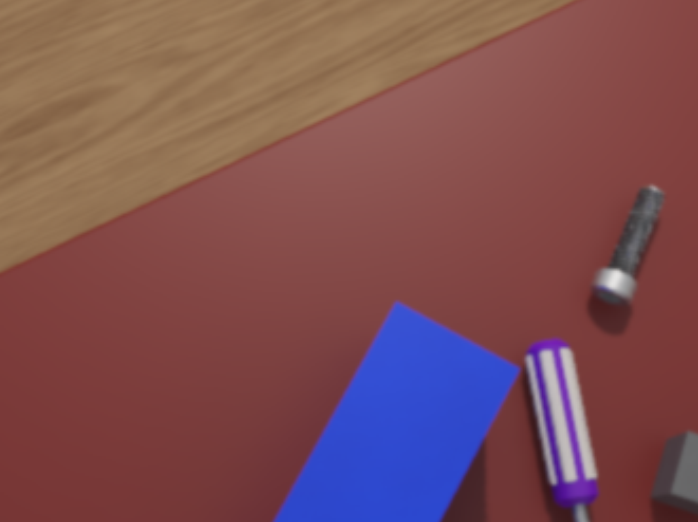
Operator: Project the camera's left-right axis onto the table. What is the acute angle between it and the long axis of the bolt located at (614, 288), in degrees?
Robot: 67
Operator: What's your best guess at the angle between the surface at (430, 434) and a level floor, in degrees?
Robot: 0
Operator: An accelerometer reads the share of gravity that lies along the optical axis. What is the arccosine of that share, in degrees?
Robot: 16
